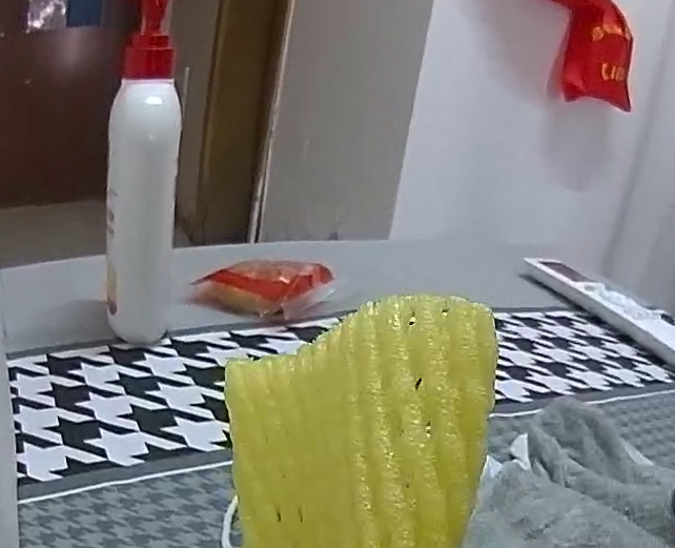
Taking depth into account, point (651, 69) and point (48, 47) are 3.026m apart.
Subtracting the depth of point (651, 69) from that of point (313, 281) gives -1.240m.
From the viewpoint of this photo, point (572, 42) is 1.488m away.
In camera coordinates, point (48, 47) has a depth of 3.280m.
